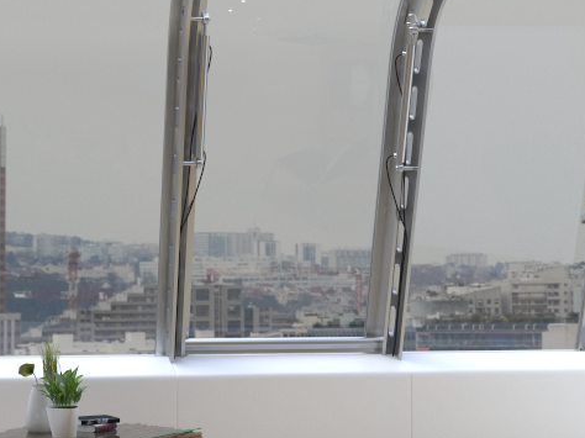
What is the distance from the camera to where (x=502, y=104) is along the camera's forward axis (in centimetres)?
749

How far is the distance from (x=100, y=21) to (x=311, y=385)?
8.64ft

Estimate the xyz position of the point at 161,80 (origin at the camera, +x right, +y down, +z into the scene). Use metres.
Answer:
(-0.83, -0.87, 6.88)

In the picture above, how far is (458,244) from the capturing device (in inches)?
301

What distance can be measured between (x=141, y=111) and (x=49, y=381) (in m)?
2.13

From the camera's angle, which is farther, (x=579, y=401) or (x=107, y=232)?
(x=579, y=401)

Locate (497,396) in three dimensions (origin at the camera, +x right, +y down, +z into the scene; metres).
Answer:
(1.35, 1.18, 7.31)

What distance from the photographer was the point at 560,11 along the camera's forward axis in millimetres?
7340

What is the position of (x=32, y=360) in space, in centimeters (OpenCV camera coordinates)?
(-164, 90, 679)

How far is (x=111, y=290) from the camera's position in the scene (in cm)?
709

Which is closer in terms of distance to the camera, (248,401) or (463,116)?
(248,401)

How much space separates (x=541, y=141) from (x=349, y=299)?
1689 mm

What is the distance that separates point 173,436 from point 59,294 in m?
1.76

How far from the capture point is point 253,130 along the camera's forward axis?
709 cm

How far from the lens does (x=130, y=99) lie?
6853 mm

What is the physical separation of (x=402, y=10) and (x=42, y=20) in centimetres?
226

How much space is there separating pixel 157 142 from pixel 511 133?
7.92ft

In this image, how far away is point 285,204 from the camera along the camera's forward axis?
7257mm

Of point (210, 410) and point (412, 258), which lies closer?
point (210, 410)

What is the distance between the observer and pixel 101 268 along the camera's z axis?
704cm

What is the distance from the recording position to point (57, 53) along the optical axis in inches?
263
